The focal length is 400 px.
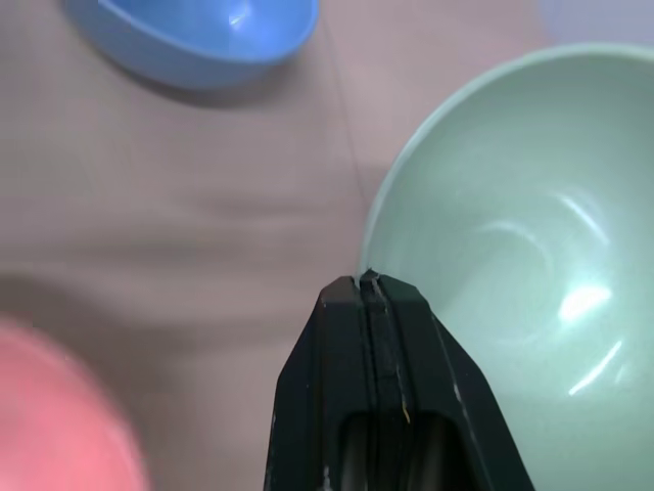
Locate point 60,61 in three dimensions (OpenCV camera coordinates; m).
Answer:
(-0.127, -0.089, 0.194)

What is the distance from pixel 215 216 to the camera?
0.707 ft

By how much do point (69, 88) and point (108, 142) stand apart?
31mm

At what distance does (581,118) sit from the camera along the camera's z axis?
0.392 ft

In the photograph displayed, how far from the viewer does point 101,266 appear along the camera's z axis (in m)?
0.182

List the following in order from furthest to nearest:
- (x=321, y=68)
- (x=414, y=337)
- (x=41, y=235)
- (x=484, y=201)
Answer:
1. (x=321, y=68)
2. (x=41, y=235)
3. (x=484, y=201)
4. (x=414, y=337)

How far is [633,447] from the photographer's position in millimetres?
128

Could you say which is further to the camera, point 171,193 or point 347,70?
point 347,70

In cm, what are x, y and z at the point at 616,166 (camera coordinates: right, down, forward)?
(9.5, -2.5, 12.8)

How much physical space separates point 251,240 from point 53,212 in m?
0.094

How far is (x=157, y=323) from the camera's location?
0.617 ft

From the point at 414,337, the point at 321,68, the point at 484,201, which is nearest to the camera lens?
the point at 414,337

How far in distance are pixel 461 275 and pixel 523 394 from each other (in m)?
0.048

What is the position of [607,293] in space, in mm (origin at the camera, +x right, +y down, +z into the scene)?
(98, 16, 137)

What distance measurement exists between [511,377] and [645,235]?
6.4 centimetres

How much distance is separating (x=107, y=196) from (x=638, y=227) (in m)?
0.216

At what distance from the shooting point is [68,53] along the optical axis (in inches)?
7.74

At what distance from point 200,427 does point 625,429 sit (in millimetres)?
164

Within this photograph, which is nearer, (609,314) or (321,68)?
(609,314)

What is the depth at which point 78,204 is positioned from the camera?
184 millimetres

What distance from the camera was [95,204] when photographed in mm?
188

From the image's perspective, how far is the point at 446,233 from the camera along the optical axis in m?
0.127

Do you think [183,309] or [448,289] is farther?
[183,309]
